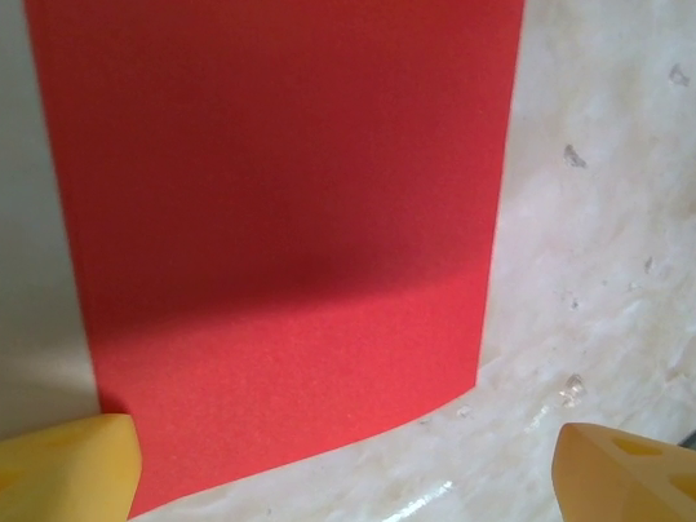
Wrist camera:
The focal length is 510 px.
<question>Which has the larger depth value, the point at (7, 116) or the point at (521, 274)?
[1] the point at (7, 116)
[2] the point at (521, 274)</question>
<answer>2</answer>
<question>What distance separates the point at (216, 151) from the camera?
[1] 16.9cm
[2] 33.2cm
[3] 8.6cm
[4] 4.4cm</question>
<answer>3</answer>
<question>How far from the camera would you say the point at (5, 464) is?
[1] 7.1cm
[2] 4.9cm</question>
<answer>1</answer>
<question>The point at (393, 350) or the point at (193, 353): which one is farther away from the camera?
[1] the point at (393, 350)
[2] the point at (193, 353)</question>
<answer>1</answer>
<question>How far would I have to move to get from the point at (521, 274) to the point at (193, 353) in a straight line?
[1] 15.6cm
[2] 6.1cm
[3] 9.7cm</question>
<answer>3</answer>
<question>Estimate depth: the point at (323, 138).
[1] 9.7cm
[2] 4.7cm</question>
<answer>1</answer>
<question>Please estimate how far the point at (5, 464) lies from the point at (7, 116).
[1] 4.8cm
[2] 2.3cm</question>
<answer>1</answer>
